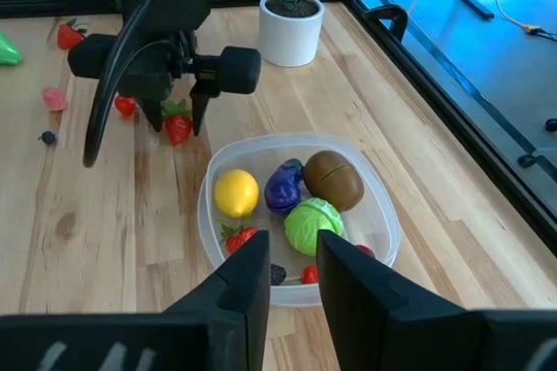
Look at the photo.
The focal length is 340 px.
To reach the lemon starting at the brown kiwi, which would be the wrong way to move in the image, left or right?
Right.
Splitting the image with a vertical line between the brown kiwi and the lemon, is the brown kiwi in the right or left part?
Right.
